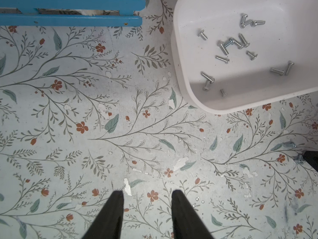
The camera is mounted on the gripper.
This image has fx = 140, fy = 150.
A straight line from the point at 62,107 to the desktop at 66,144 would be six centimetres long.
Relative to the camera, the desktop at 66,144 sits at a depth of twenty-three centimetres.
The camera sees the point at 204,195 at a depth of twenty-six centimetres.
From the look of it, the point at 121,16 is twenty-one centimetres from the camera.
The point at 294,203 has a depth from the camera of twenty-nine centimetres.
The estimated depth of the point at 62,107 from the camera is twenty-three centimetres.
